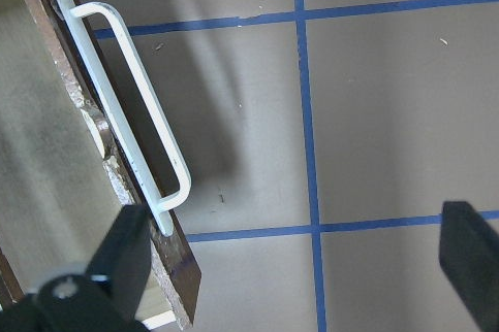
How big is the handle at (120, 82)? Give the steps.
Real size ≈ 16.7 cm
Edge pixels: (86, 3), (176, 207)
Apparent size = √((176 - 86)² + (207 - 3)²) = 223 px
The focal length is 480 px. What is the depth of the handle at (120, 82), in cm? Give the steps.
Distance = focal length · real size / apparent size = 480 · 16.7 / 223 = 35.9 cm
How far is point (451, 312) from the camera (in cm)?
56.5
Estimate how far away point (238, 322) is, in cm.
57.0
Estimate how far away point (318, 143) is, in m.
0.528
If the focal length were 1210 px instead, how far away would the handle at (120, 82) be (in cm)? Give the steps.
Distance = focal length · real size / apparent size = 1210 · 16.7 / 223 = 90.6 cm
